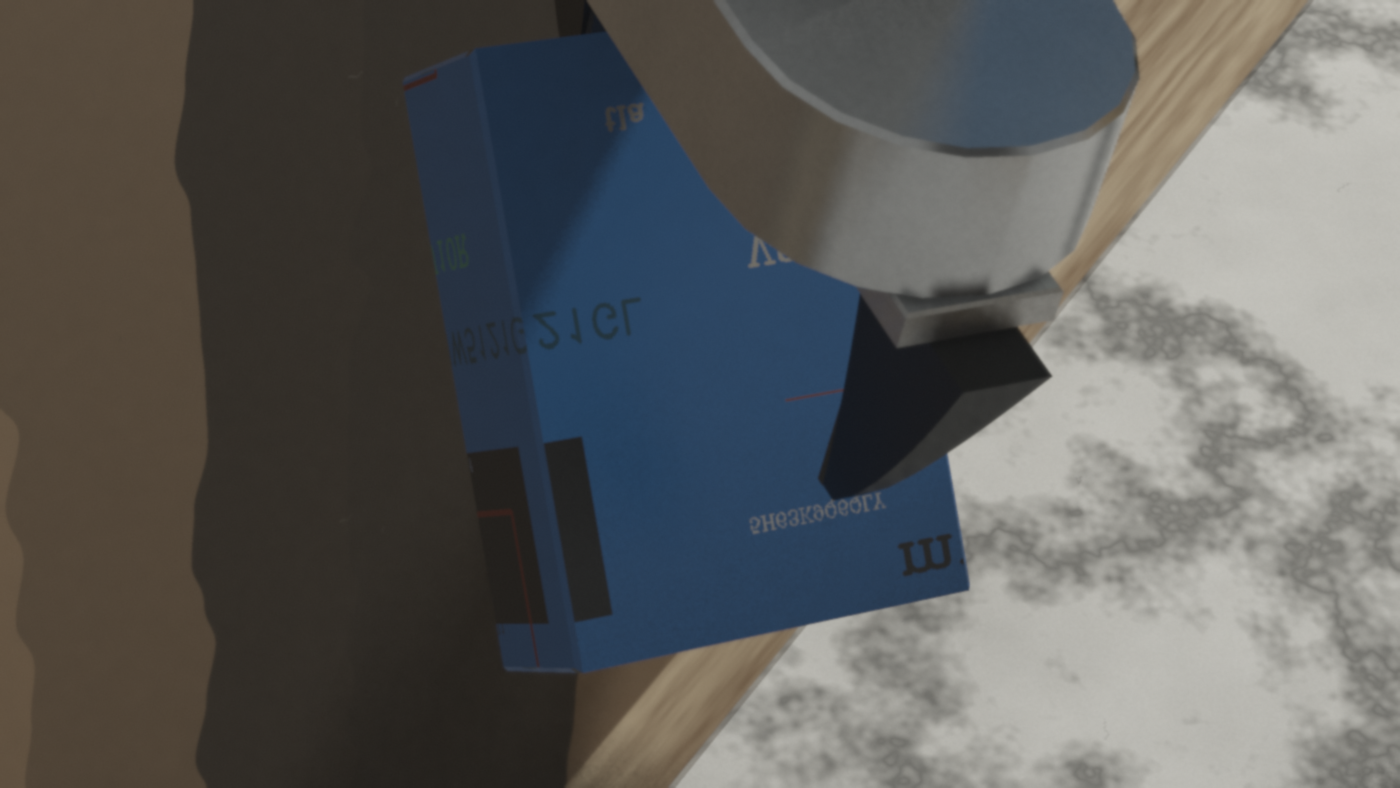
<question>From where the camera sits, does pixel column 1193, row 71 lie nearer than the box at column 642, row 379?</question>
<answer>no</answer>
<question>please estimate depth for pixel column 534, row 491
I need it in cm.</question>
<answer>50.3</answer>
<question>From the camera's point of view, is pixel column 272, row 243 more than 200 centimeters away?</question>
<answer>no</answer>
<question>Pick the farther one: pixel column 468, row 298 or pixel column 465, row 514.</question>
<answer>pixel column 465, row 514</answer>
